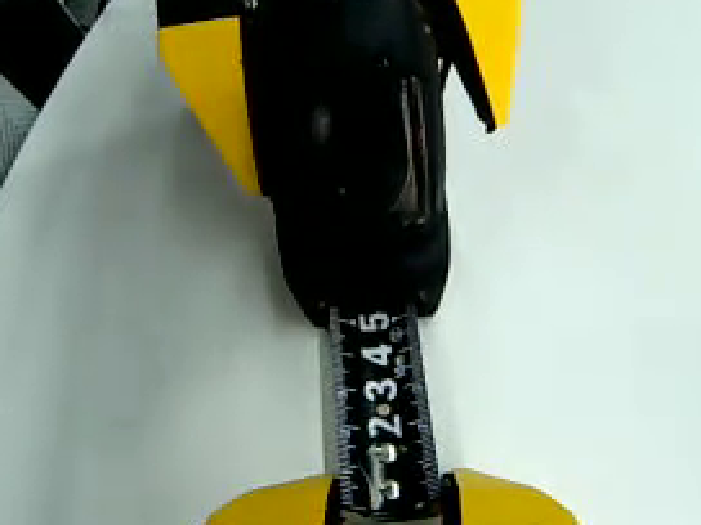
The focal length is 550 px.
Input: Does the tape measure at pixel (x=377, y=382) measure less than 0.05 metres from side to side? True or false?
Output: true
